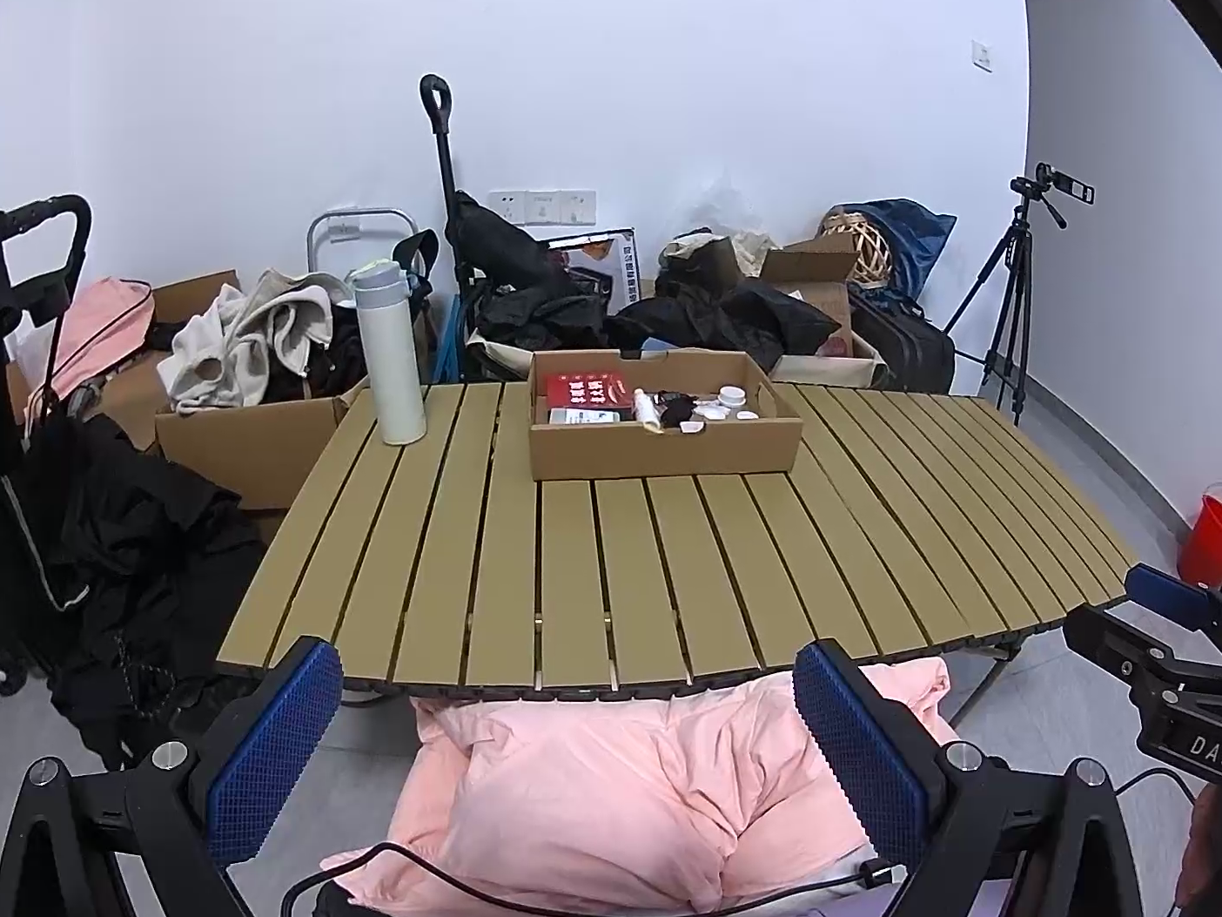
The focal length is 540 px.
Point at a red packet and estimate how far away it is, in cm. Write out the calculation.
Pixel: (567, 389)
Endpoints: (546, 390), (629, 390)
Size in the image = 629 - 546 = 83 px
Physical size ≈ 10.6 cm
Distance = focal length · physical size / size in the image = 540 · 10.6 / 83 = 69.0 cm
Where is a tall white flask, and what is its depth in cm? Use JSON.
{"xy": [383, 292], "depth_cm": 54.0}
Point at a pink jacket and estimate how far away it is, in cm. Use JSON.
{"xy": [701, 802], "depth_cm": 28.2}
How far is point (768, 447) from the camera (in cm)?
56.7
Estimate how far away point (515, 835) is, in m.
0.268
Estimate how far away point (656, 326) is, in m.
1.041
